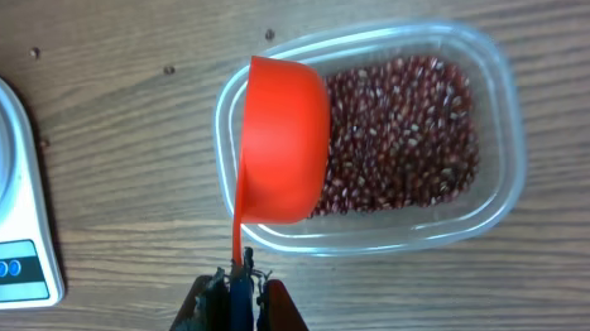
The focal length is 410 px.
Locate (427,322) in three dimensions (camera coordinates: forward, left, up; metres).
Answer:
(0.298, -0.091, -0.109)

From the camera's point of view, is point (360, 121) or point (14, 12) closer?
point (360, 121)

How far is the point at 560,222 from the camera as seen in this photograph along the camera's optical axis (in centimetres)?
27.8

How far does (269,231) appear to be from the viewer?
241mm

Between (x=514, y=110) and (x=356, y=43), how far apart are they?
0.083m

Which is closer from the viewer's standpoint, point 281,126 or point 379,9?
point 281,126

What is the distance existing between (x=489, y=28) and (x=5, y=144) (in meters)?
0.363

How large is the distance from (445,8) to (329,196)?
0.145 m

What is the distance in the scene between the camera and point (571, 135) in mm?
272

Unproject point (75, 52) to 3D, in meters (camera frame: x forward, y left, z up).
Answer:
(0.321, 0.183, 0.094)

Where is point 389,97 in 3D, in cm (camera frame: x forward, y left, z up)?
(25.8, -5.7, 4.2)

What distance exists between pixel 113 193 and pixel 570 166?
12.92 inches

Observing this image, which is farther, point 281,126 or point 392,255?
point 392,255

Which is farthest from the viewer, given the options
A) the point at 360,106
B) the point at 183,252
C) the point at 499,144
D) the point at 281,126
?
the point at 183,252

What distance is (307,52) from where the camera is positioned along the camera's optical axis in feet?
0.732

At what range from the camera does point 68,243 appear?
1.116 feet

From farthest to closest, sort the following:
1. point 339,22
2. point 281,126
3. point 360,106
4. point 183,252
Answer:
1. point 183,252
2. point 339,22
3. point 360,106
4. point 281,126

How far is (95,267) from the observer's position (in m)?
0.338

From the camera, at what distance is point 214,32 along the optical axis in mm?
301

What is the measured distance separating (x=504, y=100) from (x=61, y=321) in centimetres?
38.1

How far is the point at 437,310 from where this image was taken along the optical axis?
0.972 ft

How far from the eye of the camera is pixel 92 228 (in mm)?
335

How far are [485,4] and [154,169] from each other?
26.2 centimetres
